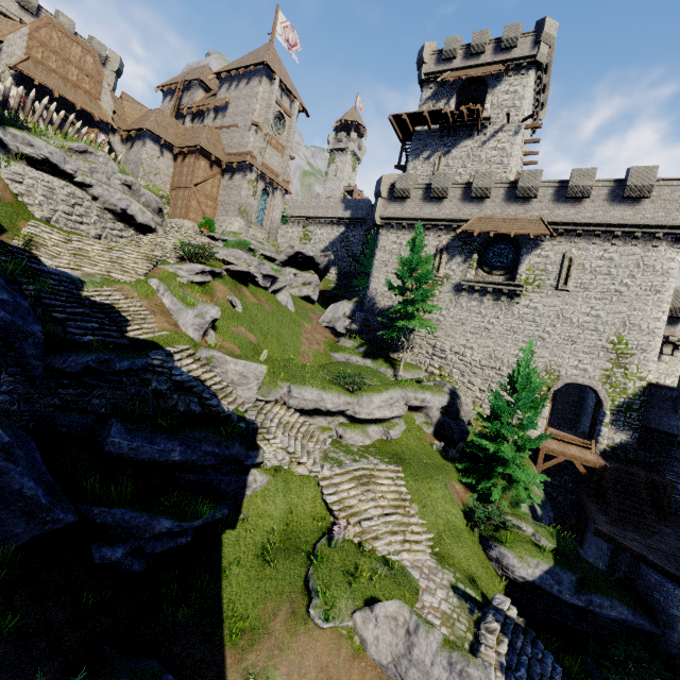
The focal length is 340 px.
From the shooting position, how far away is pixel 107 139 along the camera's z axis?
2680 cm

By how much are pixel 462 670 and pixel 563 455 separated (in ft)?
52.3

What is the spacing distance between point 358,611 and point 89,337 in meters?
11.5

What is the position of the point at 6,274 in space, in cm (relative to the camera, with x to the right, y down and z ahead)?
(-1040, -204, 1062)

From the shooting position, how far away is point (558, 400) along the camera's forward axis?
29109 mm

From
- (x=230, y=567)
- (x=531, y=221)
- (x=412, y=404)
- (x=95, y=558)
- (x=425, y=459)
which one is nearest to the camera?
(x=95, y=558)

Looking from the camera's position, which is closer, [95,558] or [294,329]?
[95,558]

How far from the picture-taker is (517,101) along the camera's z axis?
29.6 m

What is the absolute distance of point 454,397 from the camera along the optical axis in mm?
21312

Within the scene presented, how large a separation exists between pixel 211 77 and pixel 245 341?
3133cm

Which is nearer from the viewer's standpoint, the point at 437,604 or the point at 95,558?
the point at 95,558

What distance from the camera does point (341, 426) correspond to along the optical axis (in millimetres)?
17875

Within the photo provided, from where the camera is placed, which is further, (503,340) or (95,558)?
(503,340)

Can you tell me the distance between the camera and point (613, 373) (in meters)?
21.3

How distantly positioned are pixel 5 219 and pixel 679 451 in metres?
35.9

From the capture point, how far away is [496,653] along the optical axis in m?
9.48

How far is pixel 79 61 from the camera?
24.4 metres

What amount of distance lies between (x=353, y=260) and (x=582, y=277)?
27.3 m

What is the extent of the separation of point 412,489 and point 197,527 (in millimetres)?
8734

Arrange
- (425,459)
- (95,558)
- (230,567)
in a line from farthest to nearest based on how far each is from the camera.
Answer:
(425,459)
(230,567)
(95,558)

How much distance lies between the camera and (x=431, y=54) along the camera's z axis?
32750 mm

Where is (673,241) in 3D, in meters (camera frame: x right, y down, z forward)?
(19.92, -5.88, 20.33)

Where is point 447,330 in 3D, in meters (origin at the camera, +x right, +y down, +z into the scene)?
(8.24, -0.69, 25.98)
